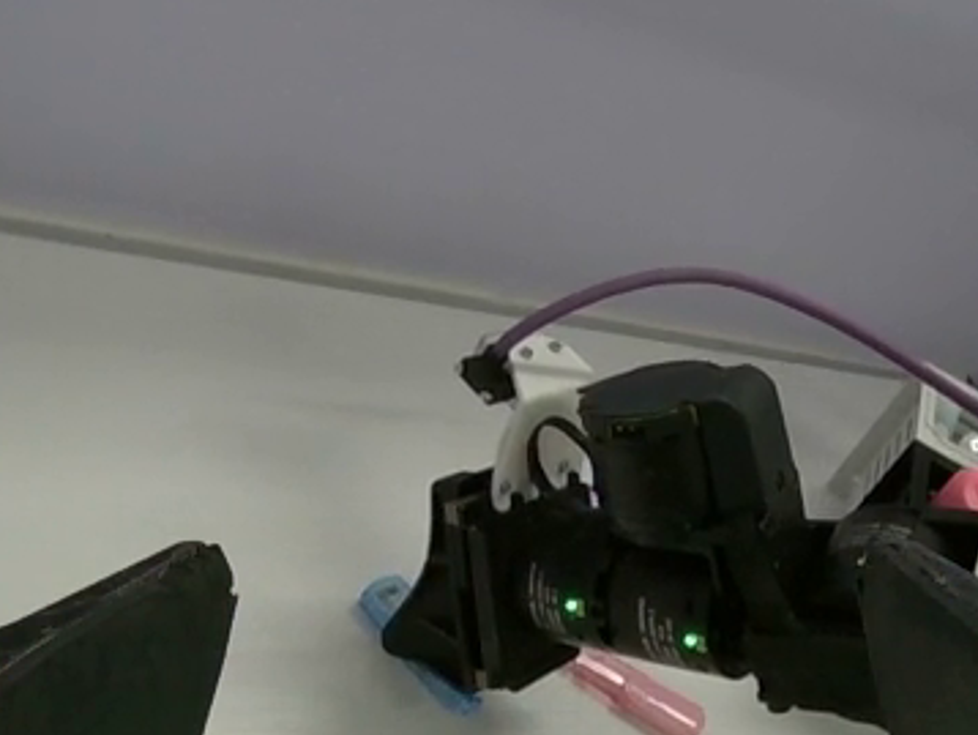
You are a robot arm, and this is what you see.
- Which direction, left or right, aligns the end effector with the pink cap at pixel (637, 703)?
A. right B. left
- A.
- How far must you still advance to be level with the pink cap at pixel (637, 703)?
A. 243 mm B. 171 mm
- B.
